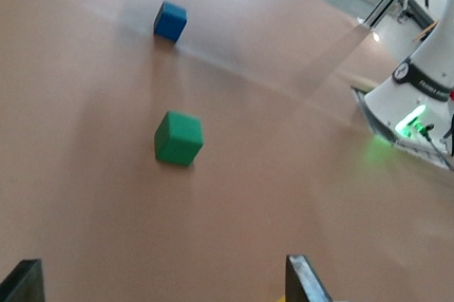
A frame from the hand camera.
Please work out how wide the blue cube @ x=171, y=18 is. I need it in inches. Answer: About 2.1 in across.
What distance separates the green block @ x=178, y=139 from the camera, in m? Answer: Close to 0.532 m.
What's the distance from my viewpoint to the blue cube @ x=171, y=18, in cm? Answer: The blue cube @ x=171, y=18 sits about 77.7 cm away.
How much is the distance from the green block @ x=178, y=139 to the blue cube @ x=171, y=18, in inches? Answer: approx 12.8 in
